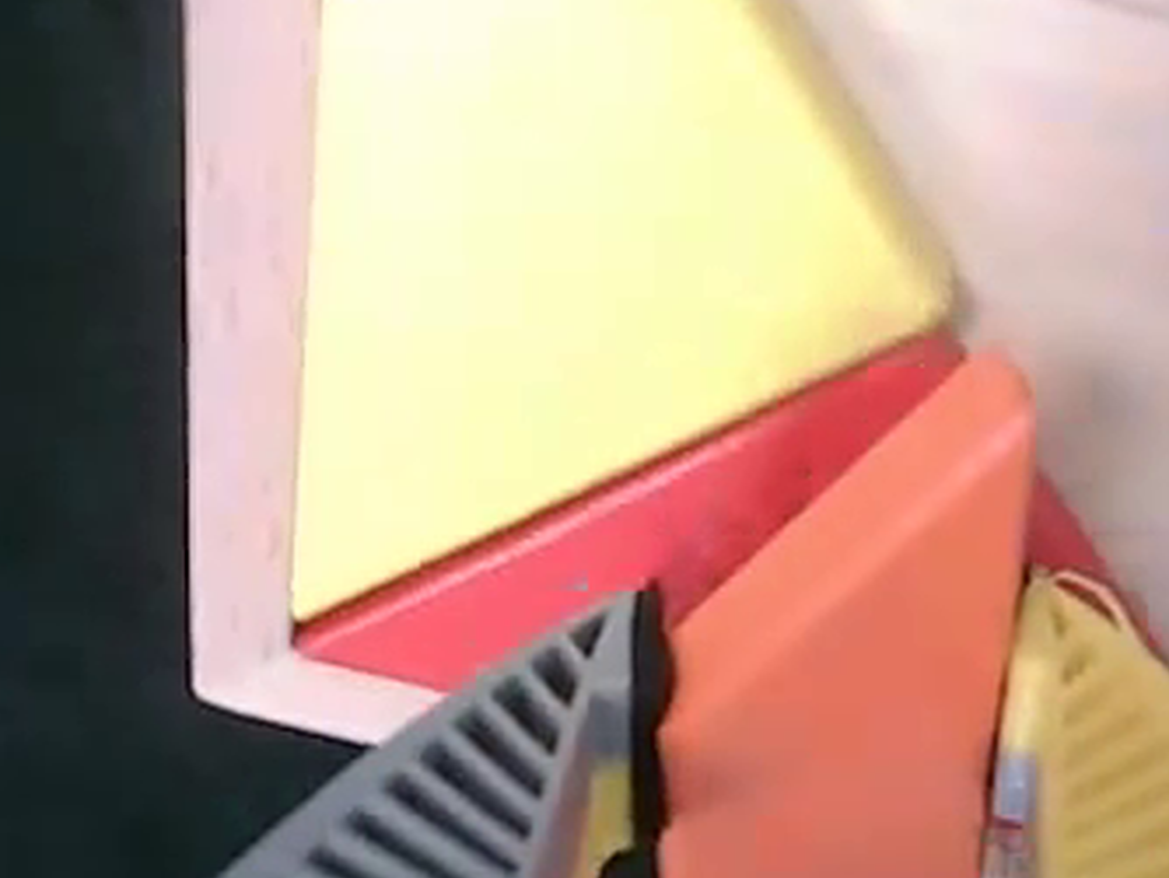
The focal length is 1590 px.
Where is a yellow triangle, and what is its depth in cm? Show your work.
Location: (614, 222)
Endpoints: (318, 95), (857, 120)
Apparent size = √((857 − 318)² + (120 − 95)²) = 540 px
Physical size ≈ 4.1 cm
Distance from the camera = focal length × physical size / apparent size = 1590 × 4.1 / 540 = 12.1 cm
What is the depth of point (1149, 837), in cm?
10.0
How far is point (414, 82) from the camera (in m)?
0.12
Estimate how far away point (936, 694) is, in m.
0.12
